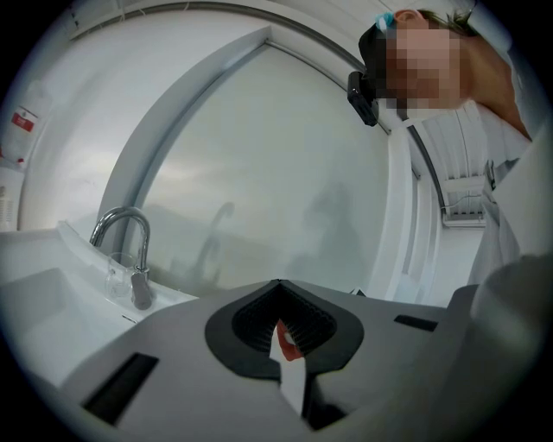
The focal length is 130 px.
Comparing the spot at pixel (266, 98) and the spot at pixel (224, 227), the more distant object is the spot at pixel (266, 98).
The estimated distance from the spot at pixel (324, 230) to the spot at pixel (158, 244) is 0.79 m.
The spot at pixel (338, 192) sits 0.74 m from the camera.
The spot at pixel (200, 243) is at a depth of 0.47 m.
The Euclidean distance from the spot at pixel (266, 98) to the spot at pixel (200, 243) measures 0.85 m.
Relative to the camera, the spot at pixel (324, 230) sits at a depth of 0.69 m.
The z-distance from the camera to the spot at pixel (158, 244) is 0.41 m.
